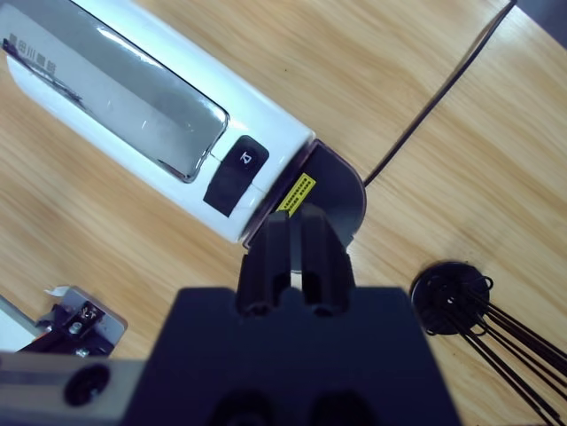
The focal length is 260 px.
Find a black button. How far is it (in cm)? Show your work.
Position in the image: (235, 175)
Edges: (213, 206), (256, 142)
Span in pixels = √((256 - 213)² + (206 - 142)²) = 77 px
Real span ≈ 4.7 cm
Distance = focal length · real span / span in pixels = 260 · 4.7 / 77 = 15.9 cm
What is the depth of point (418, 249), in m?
0.38
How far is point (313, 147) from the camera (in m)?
0.20
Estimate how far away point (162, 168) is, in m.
0.16
